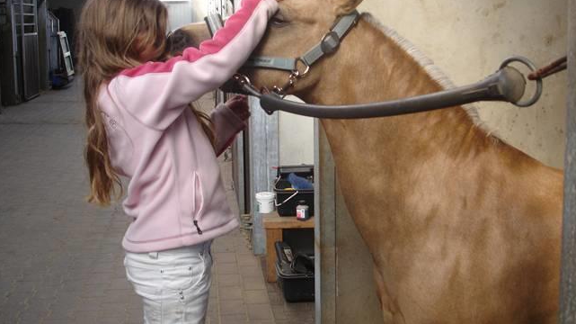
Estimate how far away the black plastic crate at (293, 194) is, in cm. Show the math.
Opposite edges: (293, 165), (293, 216)
True span ≈ 34.6 cm
Span in the image = 216 − 165 = 51 px
Focal length ≈ 660 px
Depth = focal length × true span / span in the image = 660 × 34.6 / 51 = 447.8 cm
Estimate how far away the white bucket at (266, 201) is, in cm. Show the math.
Opposite edges: (264, 191), (264, 214)
True span ≈ 15.5 cm
Span in the image = 214 − 191 = 23 px
Depth = focal length × true span / span in the image = 660 × 15.5 / 23 = 444.8 cm
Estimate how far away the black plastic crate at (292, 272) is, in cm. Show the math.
Opposite edges: (286, 242), (287, 302)
True span ≈ 36.7 cm
Span in the image = √((287 − 286)² + (302 − 242)²) = 60 px
Depth = focal length × true span / span in the image = 660 × 36.7 / 60 = 403.7 cm
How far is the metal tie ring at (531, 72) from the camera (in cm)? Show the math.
Opposite edges: (511, 56), (534, 104)
True span ≈ 13.1 cm
Span in the image = √((534 − 511)² + (104 − 56)²) = 53 px
Depth = focal length × true span / span in the image = 660 × 13.1 / 53 = 163.1 cm
